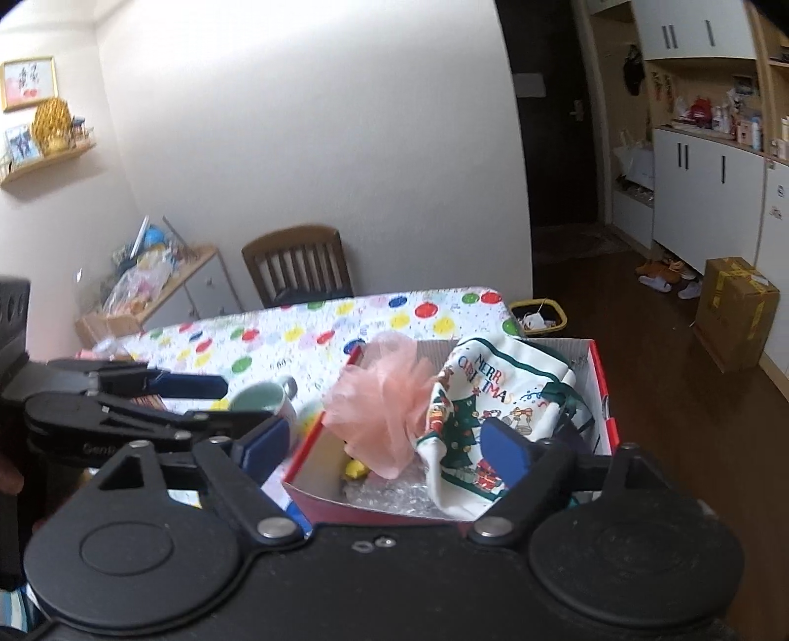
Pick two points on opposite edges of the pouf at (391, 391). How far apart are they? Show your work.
Physical span ≈ 10.8 cm
Edges: (351, 456), (417, 352)
Span in the image = √((417 − 351)² + (456 − 352)²) = 123 px
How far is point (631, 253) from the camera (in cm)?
215.4
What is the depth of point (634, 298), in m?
1.734
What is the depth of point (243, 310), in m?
1.529
